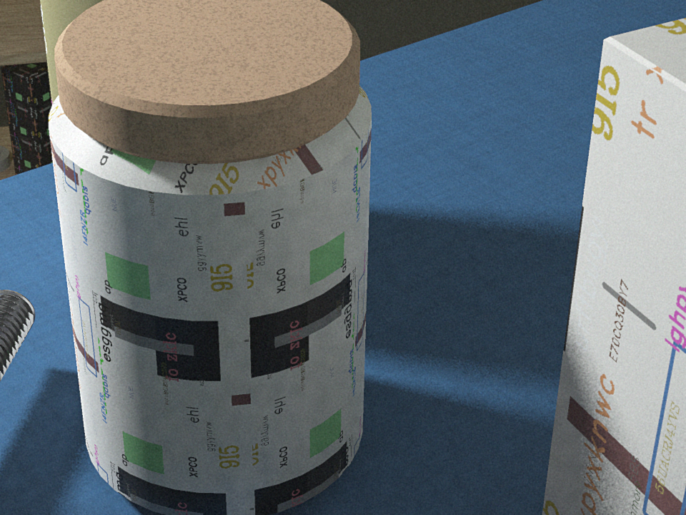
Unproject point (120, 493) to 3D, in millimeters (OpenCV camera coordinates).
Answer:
(-60, 64, 383)

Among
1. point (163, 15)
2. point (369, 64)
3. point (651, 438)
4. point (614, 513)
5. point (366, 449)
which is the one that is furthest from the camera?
point (369, 64)

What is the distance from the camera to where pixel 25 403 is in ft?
1.387

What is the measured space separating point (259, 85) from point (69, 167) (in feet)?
0.165

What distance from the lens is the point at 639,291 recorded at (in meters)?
0.280

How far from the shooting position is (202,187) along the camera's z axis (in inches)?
12.50

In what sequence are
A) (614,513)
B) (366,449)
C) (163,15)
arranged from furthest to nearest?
1. (366,449)
2. (163,15)
3. (614,513)

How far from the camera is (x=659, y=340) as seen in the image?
279mm

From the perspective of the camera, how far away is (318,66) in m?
0.327

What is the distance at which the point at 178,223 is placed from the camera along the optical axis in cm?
32.2

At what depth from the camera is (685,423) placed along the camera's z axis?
27.9cm

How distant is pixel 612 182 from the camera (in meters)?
0.279

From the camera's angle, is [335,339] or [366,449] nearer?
[335,339]

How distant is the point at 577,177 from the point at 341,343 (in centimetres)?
20.2

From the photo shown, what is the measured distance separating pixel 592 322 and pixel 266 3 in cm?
12.0

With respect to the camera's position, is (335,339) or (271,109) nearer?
(271,109)

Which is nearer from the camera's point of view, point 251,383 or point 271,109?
point 271,109

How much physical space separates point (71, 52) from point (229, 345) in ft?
0.260

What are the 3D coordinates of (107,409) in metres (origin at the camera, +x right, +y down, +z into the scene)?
(-0.061, 0.040, 0.367)

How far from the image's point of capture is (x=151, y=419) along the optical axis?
0.358 meters

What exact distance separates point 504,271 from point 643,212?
0.211 metres

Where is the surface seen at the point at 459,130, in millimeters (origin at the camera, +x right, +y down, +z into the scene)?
(47, -51, 565)

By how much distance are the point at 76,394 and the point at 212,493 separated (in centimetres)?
7.7
